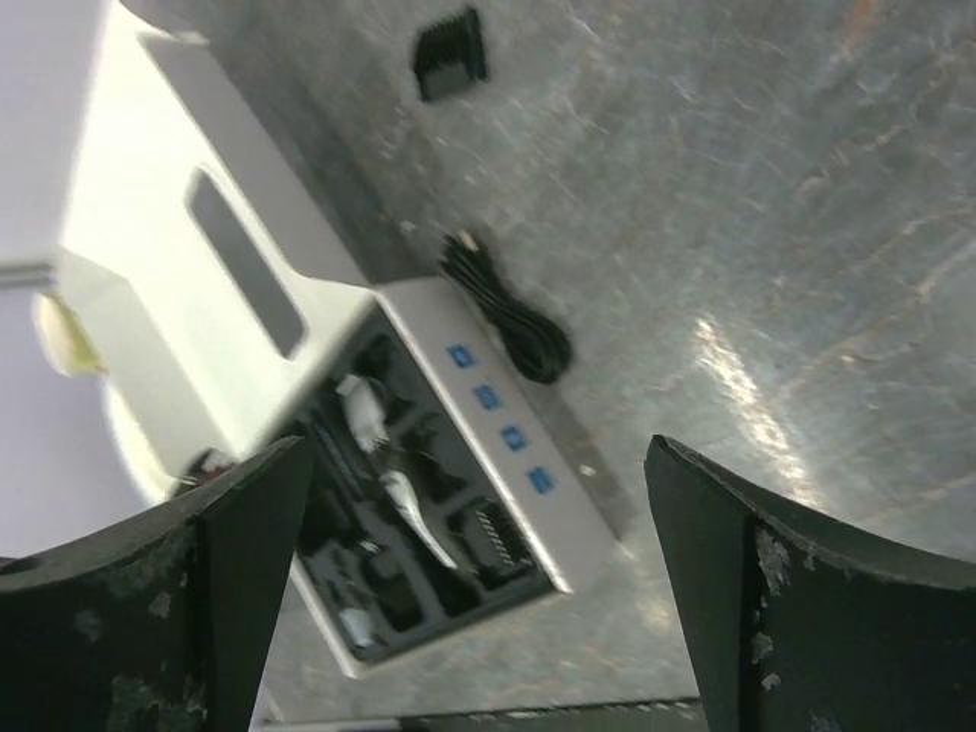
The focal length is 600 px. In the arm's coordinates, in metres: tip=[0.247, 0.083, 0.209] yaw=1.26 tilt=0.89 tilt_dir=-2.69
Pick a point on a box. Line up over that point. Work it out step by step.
Box: pixel (229, 313)
Going straight down, the gripper lands at: (737, 327)
Offset right in the picture ≈ -0.359 m
Offset up in the picture ≈ -0.022 m (measured parallel to the ground, though from here the point appears above the landing spot)
Picture right, in the arm's axes = (cos(yaw), sin(yaw)) = (cos(1.26), sin(1.26)) = (0.306, 0.952)
Picture up, in the arm's axes = (-sin(yaw), cos(yaw)) = (-0.952, 0.306)
Move = offset right · picture right + offset up · picture up = -0.359 · (0.306, 0.952) + (-0.022) · (-0.952, 0.306) = (-0.089, -0.348) m
Target = tip + move = (0.247, 0.083) + (-0.089, -0.348) = (0.158, -0.265) m
Length of the move = √((-0.089)² + (-0.348)²) = 0.359 m
Lined up before moving (within 0.02 m)? 0.359 ≥ 0.02, so no
